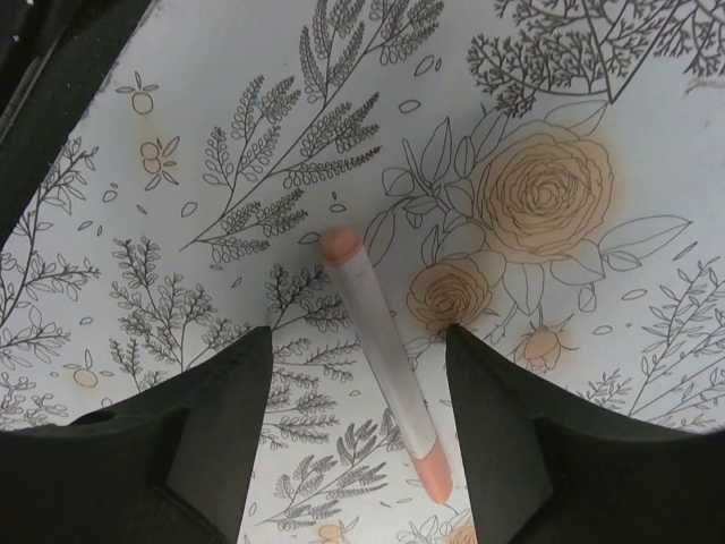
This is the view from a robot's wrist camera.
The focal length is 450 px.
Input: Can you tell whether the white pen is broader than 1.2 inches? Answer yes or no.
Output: no
